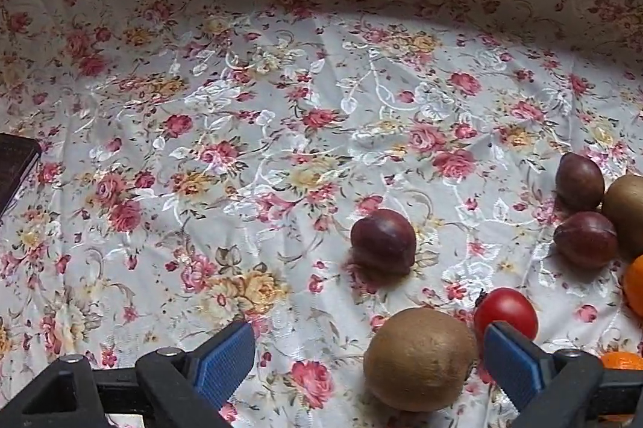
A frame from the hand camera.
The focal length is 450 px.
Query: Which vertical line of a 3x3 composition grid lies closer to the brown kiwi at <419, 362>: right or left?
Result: right
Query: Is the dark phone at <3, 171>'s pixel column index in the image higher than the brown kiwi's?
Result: no
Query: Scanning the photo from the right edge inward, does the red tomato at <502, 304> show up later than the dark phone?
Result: no
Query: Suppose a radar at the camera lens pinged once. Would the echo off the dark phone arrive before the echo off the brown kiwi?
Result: no
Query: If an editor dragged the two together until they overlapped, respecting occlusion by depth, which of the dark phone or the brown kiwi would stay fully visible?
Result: the brown kiwi
